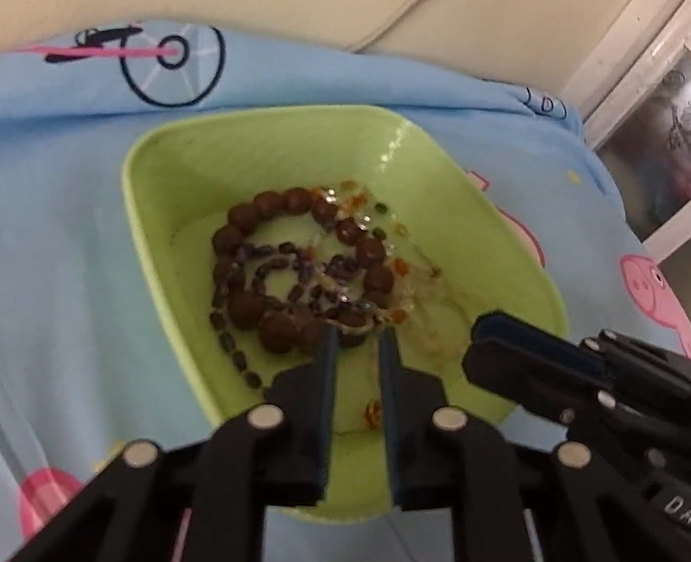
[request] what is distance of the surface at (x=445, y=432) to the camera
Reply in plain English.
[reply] 2.9 in from the camera.
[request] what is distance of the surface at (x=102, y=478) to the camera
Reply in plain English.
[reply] 2.3 in from the camera.
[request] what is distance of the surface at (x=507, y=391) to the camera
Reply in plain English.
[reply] 5.1 in from the camera.
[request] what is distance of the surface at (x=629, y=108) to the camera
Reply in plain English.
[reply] 18.3 in from the camera.
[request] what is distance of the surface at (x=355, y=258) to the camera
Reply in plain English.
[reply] 8.4 in from the camera.
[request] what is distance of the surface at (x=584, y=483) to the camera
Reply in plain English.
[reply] 2.2 in from the camera.
